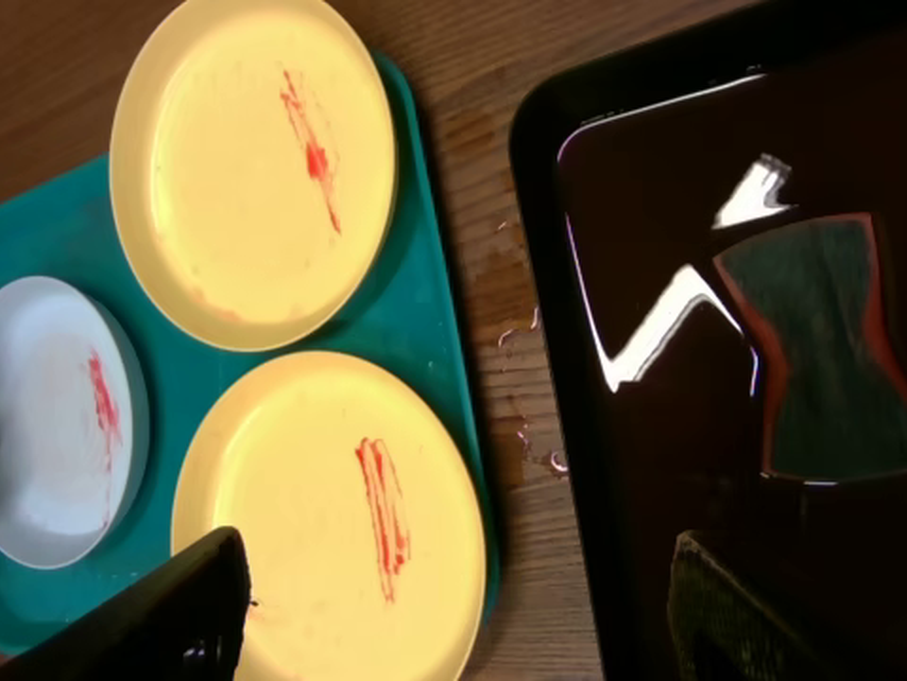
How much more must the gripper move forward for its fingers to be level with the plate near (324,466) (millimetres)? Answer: Close to 187 mm.
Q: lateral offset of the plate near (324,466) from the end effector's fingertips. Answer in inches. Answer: Best guess: 2.7 in left.
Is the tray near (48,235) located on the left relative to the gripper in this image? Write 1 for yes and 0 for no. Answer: 1
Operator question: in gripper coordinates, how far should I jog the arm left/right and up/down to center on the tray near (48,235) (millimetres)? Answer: It's 285 mm left and 39 mm down.
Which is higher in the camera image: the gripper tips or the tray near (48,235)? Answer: In the camera image, the tray near (48,235) appears higher than the gripper tips.
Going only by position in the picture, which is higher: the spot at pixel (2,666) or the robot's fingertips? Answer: The robot's fingertips are higher in the picture.
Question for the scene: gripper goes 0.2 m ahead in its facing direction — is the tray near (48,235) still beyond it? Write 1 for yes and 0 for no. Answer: 1
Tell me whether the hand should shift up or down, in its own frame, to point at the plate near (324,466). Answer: The gripper should go down.
